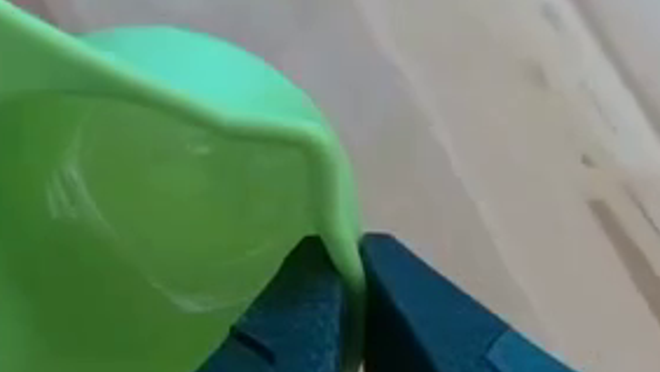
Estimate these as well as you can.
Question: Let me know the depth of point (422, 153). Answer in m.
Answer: 0.358 metres

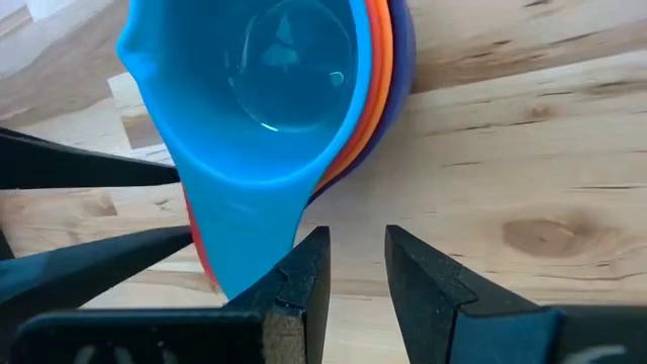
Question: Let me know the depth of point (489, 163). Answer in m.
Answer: 0.131 metres

